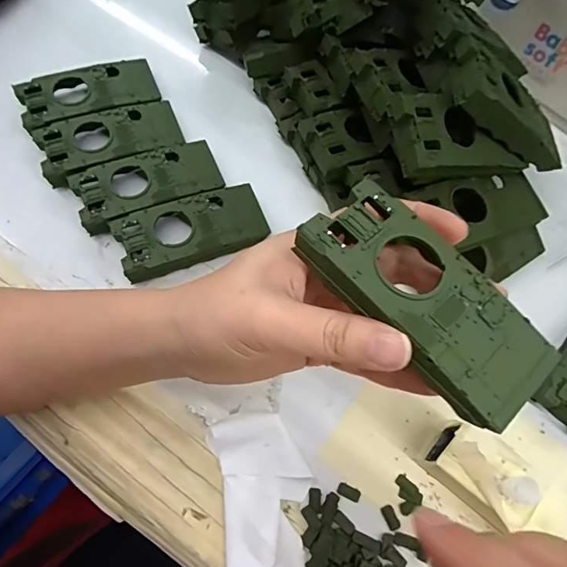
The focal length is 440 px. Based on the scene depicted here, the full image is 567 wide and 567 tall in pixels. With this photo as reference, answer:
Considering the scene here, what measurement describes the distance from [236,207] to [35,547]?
0.570 metres

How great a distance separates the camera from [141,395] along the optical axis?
0.906 feet

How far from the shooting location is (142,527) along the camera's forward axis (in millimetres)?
255

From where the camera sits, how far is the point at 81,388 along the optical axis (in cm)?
23.8

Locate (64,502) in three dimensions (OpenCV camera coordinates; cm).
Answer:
(-30.1, 30.1, 57.6)

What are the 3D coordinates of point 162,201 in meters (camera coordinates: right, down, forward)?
(-0.087, -0.058, 0.316)

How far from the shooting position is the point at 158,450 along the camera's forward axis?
0.262 m

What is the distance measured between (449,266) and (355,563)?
0.184m

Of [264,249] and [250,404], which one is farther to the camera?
[250,404]

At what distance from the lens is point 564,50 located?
345 mm

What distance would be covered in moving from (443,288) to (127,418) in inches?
8.07

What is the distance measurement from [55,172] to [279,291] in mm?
226

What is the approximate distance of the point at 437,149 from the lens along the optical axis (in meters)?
0.263

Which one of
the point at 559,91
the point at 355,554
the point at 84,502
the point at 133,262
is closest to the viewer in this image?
the point at 355,554

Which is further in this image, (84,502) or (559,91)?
(84,502)

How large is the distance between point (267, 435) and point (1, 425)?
0.235 metres

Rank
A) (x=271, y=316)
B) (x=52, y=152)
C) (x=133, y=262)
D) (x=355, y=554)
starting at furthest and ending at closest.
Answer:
(x=52, y=152)
(x=133, y=262)
(x=355, y=554)
(x=271, y=316)

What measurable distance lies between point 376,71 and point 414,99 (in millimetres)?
37

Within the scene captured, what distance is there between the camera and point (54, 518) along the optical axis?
570mm

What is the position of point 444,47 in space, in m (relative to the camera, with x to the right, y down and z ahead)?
(0.097, -0.143, 0.279)

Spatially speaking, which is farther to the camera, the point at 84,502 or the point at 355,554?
the point at 84,502

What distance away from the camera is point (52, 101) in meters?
0.346

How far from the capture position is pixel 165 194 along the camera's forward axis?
0.319 m
